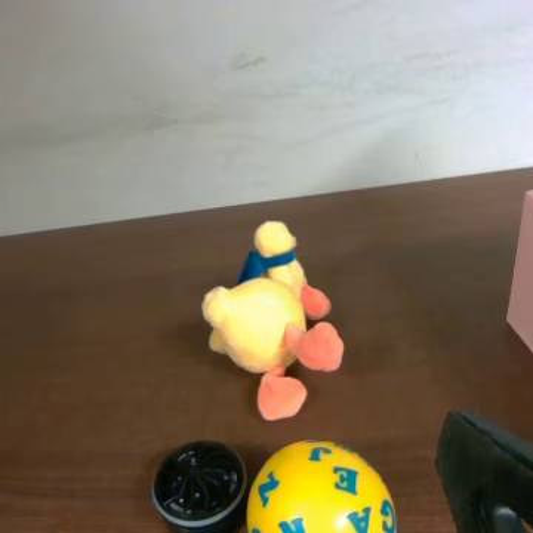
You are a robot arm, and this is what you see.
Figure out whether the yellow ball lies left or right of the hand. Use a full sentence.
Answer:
To bring the tool in line with the yellow ball, nudge it right.
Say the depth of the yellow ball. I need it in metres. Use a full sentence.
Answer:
Looking through the camera, the yellow ball is about 0.208 m away.
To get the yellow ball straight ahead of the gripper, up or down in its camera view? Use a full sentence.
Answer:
Pointing the TCP at the yellow ball means moving it in the image down.
